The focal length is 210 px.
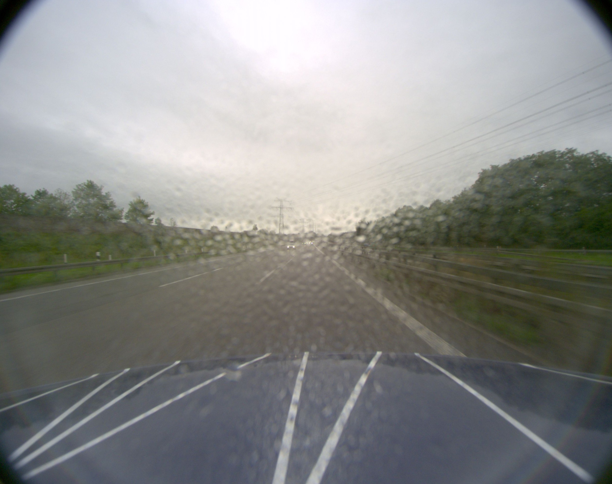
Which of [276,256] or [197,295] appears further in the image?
[276,256]

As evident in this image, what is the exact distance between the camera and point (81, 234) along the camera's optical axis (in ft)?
95.3

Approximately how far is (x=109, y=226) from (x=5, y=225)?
33.4 feet

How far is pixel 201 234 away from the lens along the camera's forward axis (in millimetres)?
54057

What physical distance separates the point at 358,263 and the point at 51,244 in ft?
113

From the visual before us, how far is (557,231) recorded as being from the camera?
32419mm

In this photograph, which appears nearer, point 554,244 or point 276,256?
point 276,256

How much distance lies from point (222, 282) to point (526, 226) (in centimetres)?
5184

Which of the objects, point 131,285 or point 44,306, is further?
point 131,285

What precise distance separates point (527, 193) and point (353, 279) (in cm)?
5017

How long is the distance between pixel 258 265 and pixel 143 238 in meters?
31.7

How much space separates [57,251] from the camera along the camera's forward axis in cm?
2410

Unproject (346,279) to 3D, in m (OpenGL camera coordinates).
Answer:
(1.70, -1.53, -9.32)

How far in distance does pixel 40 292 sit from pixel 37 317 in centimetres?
505

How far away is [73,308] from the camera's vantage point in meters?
6.07

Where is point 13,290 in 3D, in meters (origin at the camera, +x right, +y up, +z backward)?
(-12.52, -1.97, -9.15)

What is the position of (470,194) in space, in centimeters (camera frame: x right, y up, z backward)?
(3622, 1095, -4761)

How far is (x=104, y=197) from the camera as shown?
36.9 meters

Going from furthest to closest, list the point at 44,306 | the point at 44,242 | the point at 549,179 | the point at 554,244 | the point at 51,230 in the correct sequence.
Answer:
the point at 549,179, the point at 554,244, the point at 51,230, the point at 44,242, the point at 44,306

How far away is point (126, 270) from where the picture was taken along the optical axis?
1482cm

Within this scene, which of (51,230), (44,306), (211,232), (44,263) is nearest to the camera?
(44,306)

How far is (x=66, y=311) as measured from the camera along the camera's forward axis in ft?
19.3

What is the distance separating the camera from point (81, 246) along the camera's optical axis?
88.7 ft
